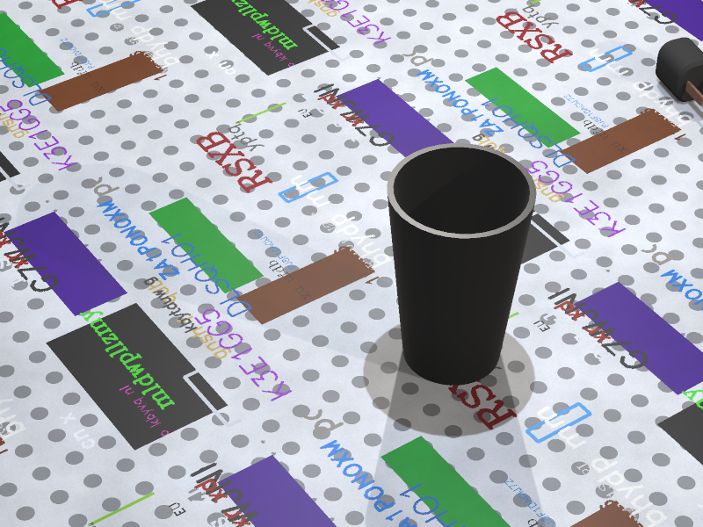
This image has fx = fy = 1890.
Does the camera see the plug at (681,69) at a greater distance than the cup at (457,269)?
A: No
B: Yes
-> B
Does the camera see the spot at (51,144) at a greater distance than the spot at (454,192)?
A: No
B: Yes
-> B
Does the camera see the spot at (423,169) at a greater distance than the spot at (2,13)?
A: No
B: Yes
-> A
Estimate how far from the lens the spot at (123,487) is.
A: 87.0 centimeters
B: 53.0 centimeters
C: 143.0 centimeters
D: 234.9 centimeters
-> A
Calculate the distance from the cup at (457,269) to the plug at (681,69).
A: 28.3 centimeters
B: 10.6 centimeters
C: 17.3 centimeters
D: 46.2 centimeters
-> A
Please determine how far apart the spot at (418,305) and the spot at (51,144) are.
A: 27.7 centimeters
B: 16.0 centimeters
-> A
